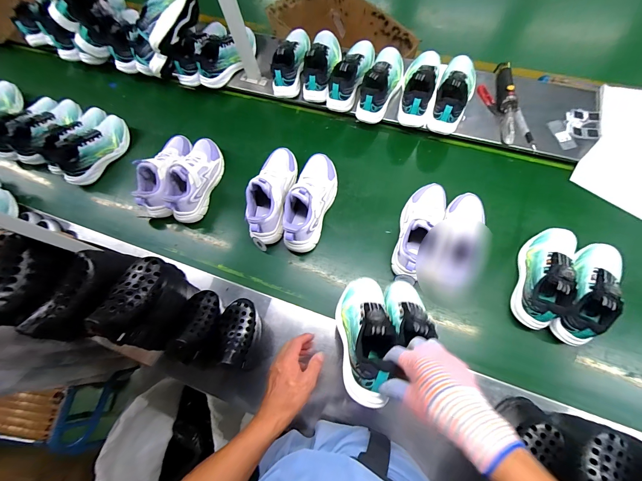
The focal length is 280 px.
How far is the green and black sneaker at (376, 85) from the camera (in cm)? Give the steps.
Opposite edges: (398, 51), (358, 121)
True size across the view: about 22.3 cm
Apparent size = sqrt((398 - 358)^2 + (121 - 51)^2) = 81 px
Depth = focal length * true size / apparent size = 280 * 22.3 / 81 = 77.1 cm
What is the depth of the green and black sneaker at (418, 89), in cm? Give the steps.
Opposite edges: (426, 51), (411, 127)
True size across the view: about 21.1 cm
Apparent size = sqrt((426 - 411)^2 + (127 - 51)^2) = 77 px
Depth = focal length * true size / apparent size = 280 * 21.1 / 77 = 76.7 cm
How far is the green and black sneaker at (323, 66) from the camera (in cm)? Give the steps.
Opposite edges: (332, 32), (306, 101)
True size across the view: about 21.3 cm
Apparent size = sqrt((332 - 306)^2 + (101 - 32)^2) = 74 px
Depth = focal length * true size / apparent size = 280 * 21.3 / 74 = 80.6 cm
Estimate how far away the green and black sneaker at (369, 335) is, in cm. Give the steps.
Opposite edges: (359, 277), (377, 408)
True size across the view: about 23.0 cm
Apparent size = sqrt((377 - 359)^2 + (408 - 277)^2) = 132 px
Depth = focal length * true size / apparent size = 280 * 23.0 / 132 = 48.8 cm
